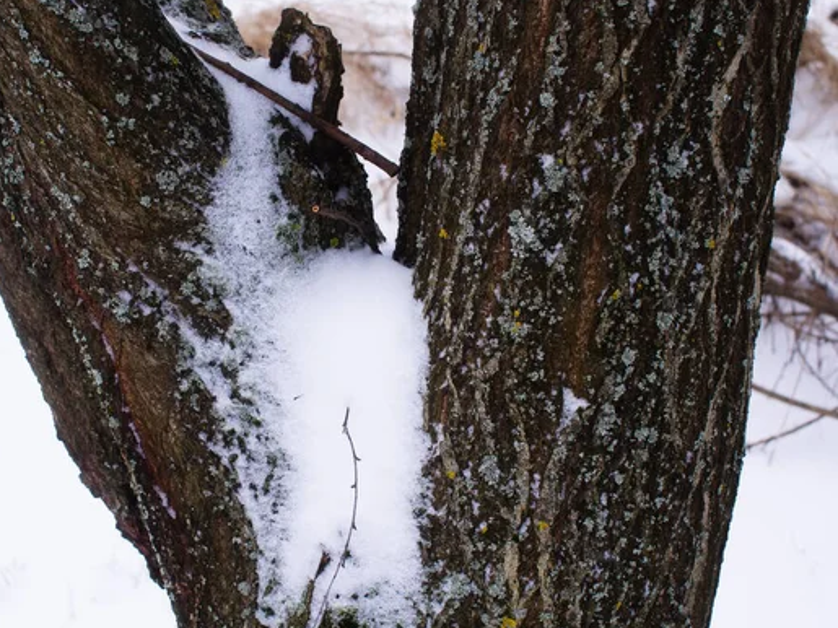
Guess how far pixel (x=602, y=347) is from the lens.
32.9 inches
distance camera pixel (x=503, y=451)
34.2 inches
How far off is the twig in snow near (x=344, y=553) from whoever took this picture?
35.8 inches
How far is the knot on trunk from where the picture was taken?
38.0 inches
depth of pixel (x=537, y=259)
32.8 inches
